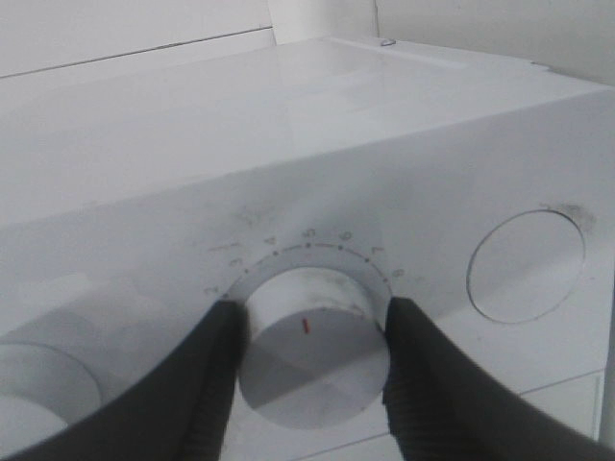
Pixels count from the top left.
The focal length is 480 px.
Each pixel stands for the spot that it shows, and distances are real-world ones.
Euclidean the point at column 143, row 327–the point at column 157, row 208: 3.2 cm
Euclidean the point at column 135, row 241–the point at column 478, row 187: 8.5 cm
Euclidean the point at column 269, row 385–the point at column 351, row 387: 2.0 cm
